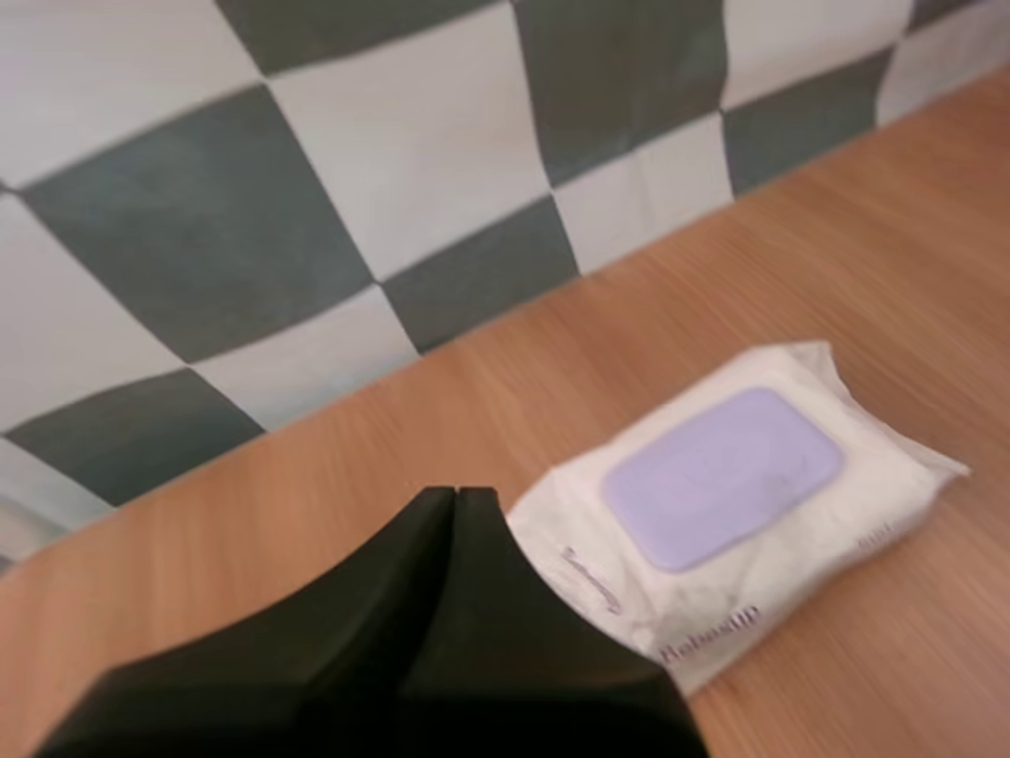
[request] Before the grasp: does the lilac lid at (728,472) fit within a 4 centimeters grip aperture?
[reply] nope
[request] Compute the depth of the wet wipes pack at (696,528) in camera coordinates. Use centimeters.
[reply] 32.2 centimeters
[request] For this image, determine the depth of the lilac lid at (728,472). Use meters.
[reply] 0.334 meters
